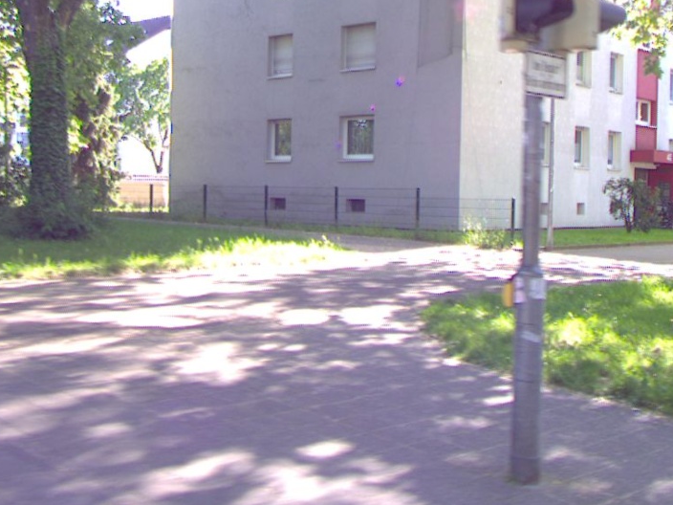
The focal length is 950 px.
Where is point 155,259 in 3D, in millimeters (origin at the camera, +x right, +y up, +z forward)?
(-2690, -108, 13853)

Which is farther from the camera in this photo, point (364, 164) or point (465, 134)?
point (364, 164)

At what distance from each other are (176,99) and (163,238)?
18.3 m

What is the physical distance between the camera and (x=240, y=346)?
8029 mm

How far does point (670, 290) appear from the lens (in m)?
12.6

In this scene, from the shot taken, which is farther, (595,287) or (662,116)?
(662,116)

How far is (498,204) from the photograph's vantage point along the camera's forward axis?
28.8m

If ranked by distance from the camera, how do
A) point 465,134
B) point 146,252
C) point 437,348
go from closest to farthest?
point 437,348, point 146,252, point 465,134

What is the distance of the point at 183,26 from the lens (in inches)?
1369

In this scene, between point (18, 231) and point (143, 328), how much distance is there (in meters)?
9.01

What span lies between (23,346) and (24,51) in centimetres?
1118

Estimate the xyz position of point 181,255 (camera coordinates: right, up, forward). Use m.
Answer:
(-2.40, -0.05, 14.48)

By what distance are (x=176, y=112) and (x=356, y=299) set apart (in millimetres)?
25478

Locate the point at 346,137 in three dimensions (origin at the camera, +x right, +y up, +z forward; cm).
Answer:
(28, 353, 3026)

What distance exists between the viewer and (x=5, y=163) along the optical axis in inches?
996

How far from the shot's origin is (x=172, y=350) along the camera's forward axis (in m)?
7.74

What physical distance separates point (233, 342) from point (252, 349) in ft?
0.89

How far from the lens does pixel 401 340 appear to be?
28.7ft

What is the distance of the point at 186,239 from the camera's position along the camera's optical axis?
59.5 ft

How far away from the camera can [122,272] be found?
13.3m

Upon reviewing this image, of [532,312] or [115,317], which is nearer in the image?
[115,317]

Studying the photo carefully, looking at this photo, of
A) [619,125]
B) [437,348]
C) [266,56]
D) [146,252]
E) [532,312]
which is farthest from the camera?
[619,125]

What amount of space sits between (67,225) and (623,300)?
974cm
